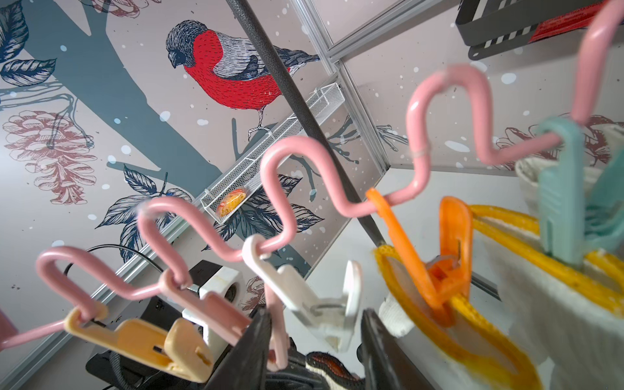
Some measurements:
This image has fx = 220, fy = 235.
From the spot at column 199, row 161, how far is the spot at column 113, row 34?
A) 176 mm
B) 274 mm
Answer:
B) 274 mm
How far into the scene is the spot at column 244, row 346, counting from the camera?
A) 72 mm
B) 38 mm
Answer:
A) 72 mm
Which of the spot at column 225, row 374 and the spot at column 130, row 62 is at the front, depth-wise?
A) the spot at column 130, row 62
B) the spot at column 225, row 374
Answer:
B) the spot at column 225, row 374
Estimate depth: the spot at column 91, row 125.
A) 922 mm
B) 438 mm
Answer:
B) 438 mm
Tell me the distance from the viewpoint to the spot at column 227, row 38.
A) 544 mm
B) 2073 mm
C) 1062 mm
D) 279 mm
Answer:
A) 544 mm
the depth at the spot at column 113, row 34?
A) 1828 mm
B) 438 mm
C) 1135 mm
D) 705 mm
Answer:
B) 438 mm
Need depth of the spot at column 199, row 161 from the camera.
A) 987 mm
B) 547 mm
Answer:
B) 547 mm
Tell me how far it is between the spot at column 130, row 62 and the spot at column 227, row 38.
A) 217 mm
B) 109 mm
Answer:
A) 217 mm
